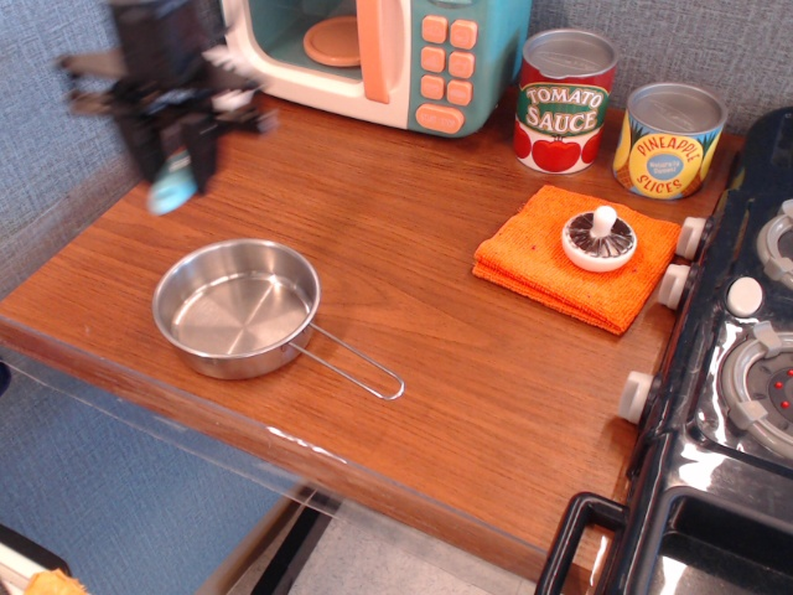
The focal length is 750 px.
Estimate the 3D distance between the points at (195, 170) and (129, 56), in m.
0.07
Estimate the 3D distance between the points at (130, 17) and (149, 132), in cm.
6.6
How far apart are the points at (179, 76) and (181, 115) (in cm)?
2.7
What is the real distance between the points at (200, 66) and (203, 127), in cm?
3.0
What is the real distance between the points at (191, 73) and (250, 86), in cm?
3.1
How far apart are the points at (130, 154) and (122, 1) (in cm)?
8.8
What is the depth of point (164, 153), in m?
0.41
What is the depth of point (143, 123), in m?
0.38
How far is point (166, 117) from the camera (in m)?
0.38
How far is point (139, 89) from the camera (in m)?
0.38
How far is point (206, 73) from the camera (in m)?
0.37
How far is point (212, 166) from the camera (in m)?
0.39
